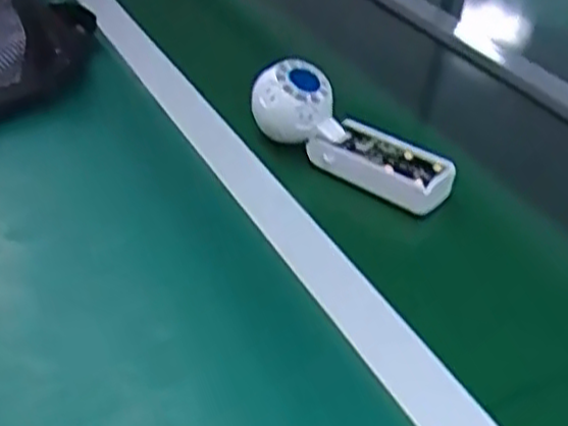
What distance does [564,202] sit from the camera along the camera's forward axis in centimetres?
135.4

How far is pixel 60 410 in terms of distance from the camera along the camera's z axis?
0.382 m

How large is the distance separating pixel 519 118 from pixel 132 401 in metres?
1.102

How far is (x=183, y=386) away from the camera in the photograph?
0.395 metres

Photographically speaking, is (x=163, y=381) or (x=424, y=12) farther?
(x=424, y=12)

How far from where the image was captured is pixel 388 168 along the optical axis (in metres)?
0.574

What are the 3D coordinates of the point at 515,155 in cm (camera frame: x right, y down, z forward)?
(41.0, -10.2, 138.8)

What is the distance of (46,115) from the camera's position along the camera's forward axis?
562mm

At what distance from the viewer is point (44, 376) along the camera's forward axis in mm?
400

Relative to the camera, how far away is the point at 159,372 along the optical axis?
0.400 meters

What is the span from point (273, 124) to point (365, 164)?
0.281 ft

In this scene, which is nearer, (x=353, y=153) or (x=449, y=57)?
(x=353, y=153)

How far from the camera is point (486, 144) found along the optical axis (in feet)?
4.667

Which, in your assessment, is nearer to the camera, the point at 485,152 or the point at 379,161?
the point at 379,161

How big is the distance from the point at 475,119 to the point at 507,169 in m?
0.107

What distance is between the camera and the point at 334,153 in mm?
586

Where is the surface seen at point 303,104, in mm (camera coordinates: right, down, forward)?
(15, -83, 592)

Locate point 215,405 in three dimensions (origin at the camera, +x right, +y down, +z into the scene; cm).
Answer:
(-3.5, 9.8, 39.0)

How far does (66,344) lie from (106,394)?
4.5 centimetres

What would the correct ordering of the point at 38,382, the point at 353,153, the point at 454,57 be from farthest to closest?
1. the point at 454,57
2. the point at 353,153
3. the point at 38,382

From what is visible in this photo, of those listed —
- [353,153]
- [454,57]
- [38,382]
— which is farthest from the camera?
[454,57]

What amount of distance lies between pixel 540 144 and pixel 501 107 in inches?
3.72
